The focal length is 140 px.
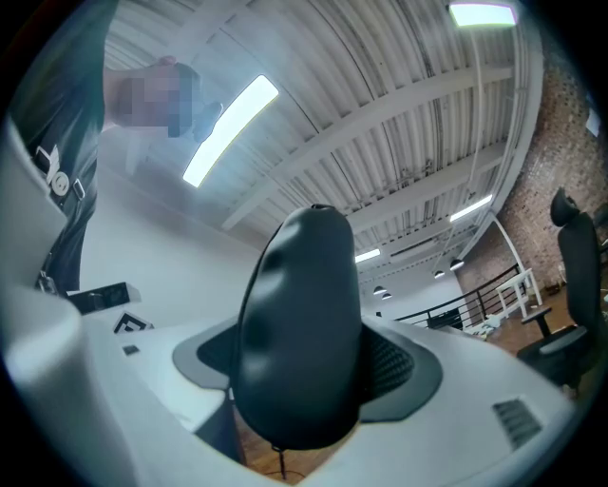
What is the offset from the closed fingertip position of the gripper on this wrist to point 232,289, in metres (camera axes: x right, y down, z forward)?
(-1.187, 0.733, 2.053)

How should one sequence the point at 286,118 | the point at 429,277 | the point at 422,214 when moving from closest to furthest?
the point at 286,118, the point at 422,214, the point at 429,277

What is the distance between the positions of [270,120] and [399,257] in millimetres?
4598

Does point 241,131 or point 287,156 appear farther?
point 287,156

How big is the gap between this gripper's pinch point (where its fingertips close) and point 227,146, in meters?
1.37

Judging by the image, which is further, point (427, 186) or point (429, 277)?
point (429, 277)

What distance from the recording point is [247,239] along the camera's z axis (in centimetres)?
273.0

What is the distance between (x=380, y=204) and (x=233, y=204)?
8.543 ft

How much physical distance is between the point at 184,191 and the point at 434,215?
17.920 ft

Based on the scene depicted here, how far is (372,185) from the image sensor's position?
217.4 cm

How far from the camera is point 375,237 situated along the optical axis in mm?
3487

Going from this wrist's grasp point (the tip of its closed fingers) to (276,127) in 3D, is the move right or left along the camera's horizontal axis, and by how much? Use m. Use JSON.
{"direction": "left", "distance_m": 0.312}

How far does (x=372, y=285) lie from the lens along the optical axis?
21.305 ft

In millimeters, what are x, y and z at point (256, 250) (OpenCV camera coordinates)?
(-996, 178, 2845)

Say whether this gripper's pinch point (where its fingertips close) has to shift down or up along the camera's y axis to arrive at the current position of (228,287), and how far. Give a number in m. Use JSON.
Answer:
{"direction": "down", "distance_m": 0.691}

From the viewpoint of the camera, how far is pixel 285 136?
58.17 inches

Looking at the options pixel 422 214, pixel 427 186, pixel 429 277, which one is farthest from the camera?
pixel 429 277

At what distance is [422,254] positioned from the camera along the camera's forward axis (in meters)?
4.56

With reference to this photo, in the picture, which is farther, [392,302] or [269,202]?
[392,302]

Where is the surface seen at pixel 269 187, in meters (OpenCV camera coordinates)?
(-0.443, -0.677, 1.708)

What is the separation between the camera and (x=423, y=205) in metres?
2.63

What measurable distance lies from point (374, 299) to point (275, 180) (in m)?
6.90

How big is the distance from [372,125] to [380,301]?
22.816 ft

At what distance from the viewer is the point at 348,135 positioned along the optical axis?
49.39 inches

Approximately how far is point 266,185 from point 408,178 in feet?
7.50

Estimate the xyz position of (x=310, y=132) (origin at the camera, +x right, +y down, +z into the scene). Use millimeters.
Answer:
(64, -1295, 1464)

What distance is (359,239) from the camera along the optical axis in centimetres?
349.8
